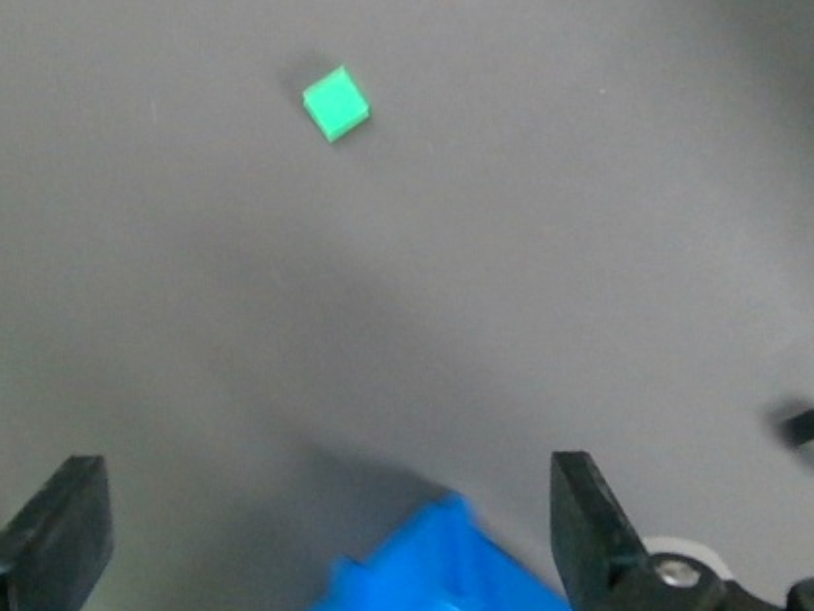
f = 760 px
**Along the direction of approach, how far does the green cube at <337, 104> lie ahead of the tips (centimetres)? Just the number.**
40.1

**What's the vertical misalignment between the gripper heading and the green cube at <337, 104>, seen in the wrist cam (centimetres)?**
11.1 up

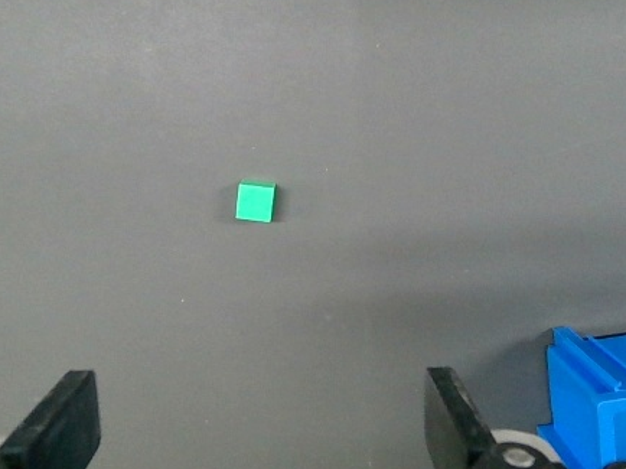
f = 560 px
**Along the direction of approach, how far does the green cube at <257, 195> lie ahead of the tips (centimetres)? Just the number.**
41.0

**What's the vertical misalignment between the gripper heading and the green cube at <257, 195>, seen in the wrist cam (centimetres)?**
2.6 up

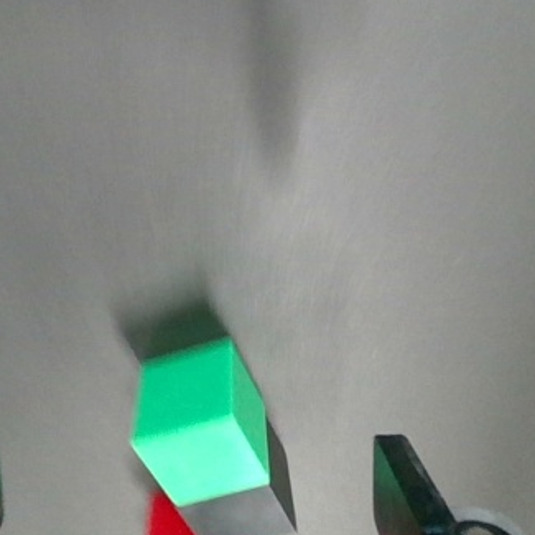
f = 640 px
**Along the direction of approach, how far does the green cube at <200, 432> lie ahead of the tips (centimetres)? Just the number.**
2.9

